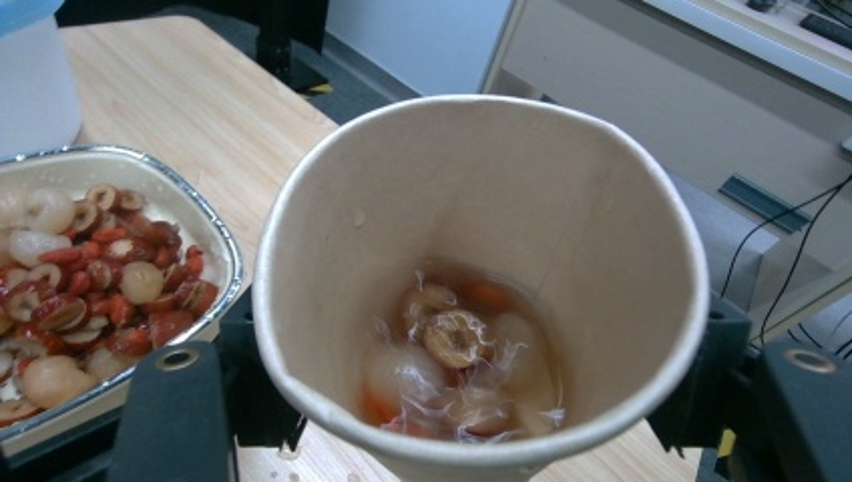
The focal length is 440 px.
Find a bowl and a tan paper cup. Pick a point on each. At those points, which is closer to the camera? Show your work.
Bowl: at (73, 167), depth ≈ 23.2 cm
Tan paper cup: at (495, 183), depth ≈ 11.1 cm
Comparison: 11.1 < 23.2
Answer: tan paper cup
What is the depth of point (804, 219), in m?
1.123
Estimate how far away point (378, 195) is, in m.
0.102
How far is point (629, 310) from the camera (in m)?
0.085
